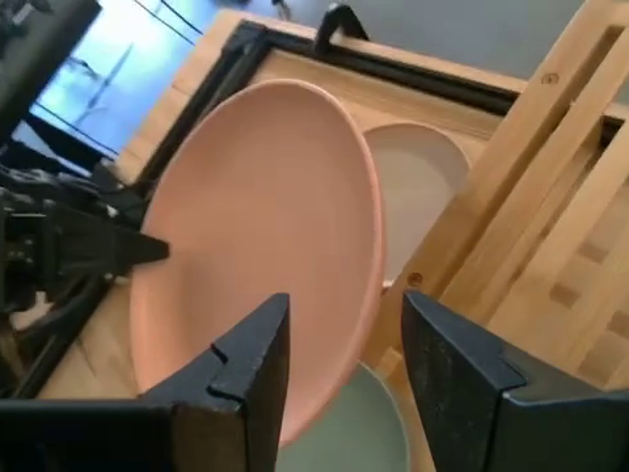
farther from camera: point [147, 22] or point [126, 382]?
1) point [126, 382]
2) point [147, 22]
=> 2
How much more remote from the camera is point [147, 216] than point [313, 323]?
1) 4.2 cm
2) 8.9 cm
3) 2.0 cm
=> 2
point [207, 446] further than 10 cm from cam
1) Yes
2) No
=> 2
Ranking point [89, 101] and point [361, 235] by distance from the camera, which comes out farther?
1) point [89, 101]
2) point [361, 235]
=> 1
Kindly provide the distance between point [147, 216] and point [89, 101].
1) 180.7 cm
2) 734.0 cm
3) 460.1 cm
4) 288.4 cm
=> 4
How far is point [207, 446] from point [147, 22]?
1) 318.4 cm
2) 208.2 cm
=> 1
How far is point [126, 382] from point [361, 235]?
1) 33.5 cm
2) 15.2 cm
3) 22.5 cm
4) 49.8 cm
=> 4
